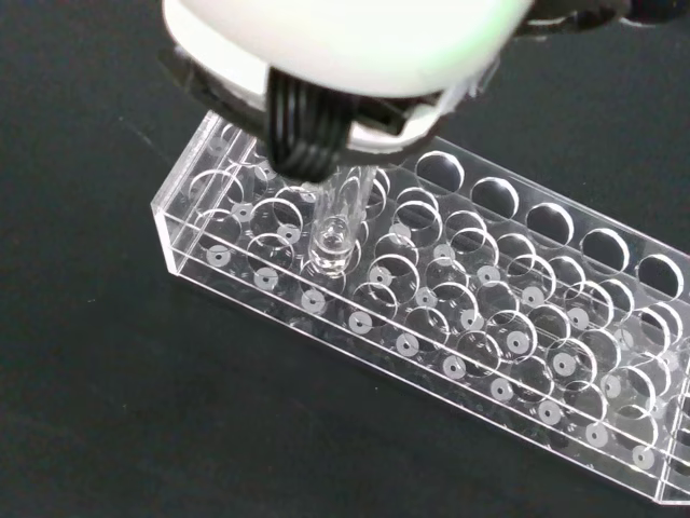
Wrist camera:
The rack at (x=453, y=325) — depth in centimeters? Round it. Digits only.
30
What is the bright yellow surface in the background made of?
The surface in the background is black, not bright yellow, and its material isn't clear.
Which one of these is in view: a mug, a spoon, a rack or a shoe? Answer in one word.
Rack
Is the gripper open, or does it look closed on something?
Closed on a clear tube
